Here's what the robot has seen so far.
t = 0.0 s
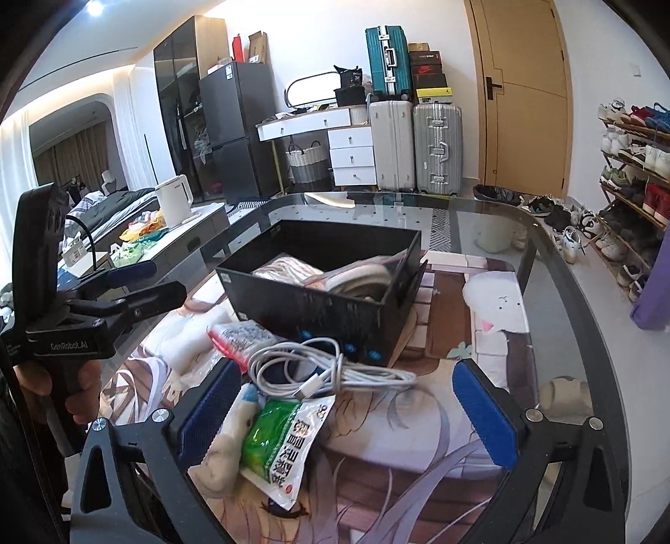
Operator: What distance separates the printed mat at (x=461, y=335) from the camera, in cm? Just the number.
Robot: 22.7
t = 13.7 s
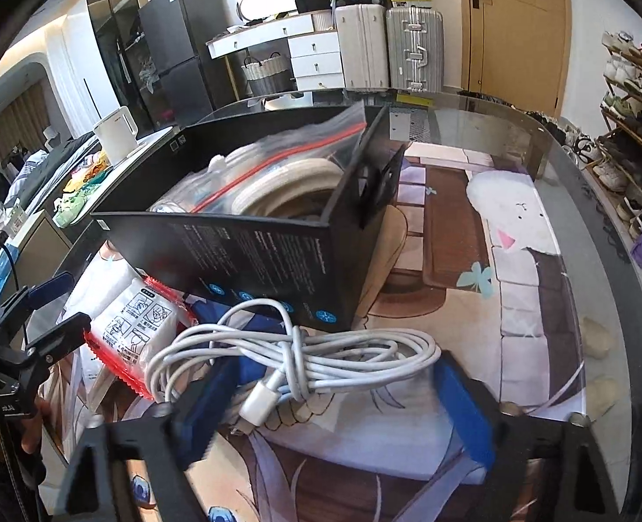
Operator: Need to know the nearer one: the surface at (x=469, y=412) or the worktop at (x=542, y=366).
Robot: surface at (x=469, y=412)
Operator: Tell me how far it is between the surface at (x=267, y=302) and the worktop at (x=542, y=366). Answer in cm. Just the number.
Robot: 14.8
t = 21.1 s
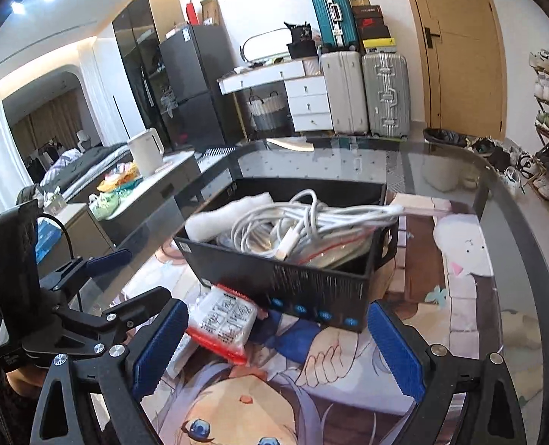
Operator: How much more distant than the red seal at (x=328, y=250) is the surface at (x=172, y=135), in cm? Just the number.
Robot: 244.5
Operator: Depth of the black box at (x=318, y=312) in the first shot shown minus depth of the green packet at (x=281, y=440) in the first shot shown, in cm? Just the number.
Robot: 5.4
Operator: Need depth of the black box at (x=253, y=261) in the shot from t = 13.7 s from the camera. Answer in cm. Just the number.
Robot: 10.3
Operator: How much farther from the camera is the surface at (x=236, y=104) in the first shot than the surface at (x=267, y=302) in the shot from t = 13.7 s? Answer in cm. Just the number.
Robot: 152.4
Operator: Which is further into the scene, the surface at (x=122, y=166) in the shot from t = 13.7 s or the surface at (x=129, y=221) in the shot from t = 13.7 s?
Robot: surface at (x=122, y=166) in the shot from t = 13.7 s
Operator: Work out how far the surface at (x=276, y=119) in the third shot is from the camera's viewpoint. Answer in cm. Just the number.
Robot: 199.9
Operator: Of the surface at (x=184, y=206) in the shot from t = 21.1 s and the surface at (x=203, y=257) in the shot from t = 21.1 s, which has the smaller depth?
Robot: surface at (x=203, y=257) in the shot from t = 21.1 s
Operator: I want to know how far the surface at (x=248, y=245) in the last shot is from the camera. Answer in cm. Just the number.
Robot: 19.0
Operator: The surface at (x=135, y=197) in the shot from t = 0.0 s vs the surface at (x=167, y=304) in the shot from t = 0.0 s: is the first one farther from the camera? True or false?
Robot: true
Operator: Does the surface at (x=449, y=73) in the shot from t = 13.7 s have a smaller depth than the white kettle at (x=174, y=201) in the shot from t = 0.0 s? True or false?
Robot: false
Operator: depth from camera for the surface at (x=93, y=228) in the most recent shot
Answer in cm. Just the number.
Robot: 62.0
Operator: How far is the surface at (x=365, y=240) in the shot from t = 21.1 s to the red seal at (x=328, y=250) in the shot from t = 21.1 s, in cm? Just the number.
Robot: 3.2
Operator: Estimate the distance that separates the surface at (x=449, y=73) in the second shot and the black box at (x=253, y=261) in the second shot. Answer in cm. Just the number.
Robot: 236.1
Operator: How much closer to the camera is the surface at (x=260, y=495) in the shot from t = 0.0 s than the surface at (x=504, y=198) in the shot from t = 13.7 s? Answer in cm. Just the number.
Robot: 5.7
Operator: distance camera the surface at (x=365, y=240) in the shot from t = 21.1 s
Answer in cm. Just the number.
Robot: 16.4
